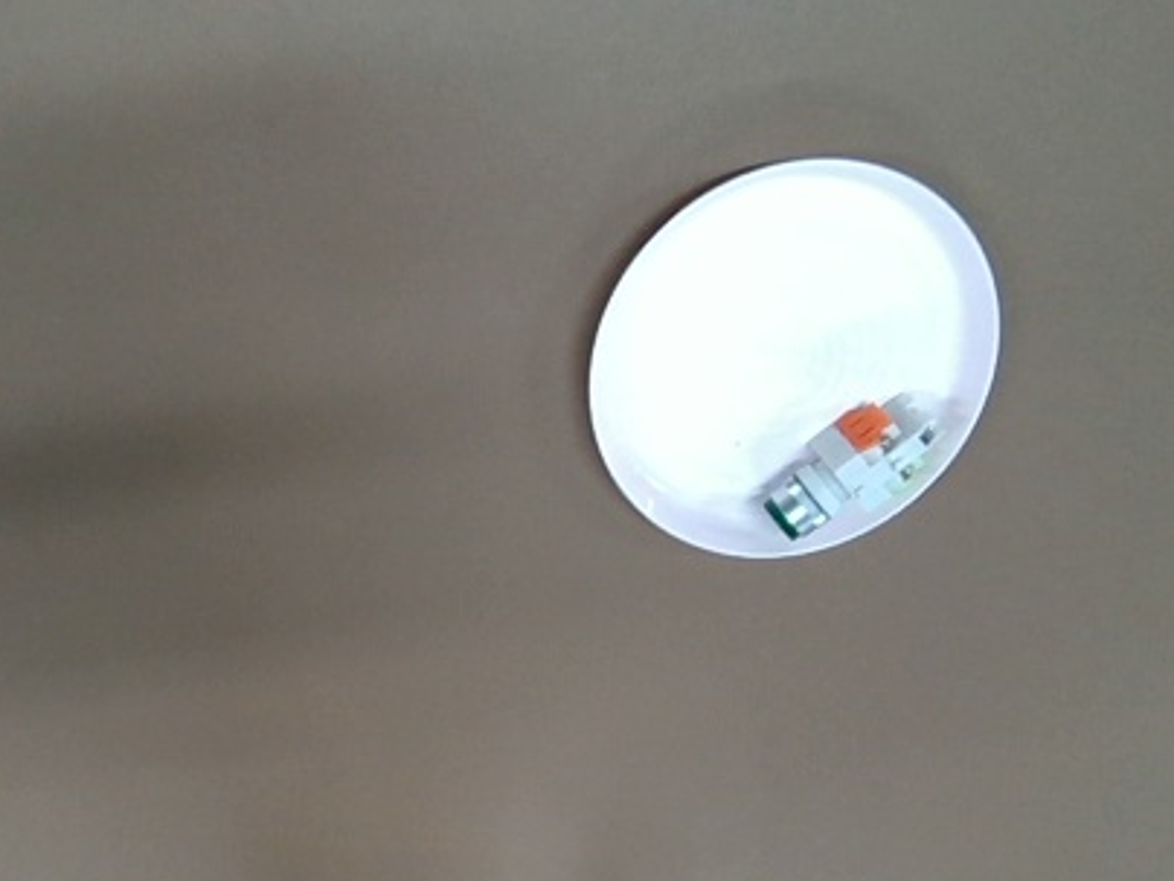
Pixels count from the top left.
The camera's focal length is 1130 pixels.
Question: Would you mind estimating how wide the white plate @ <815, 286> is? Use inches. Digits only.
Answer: 7.2

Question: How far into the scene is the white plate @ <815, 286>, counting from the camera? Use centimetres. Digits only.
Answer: 50.0

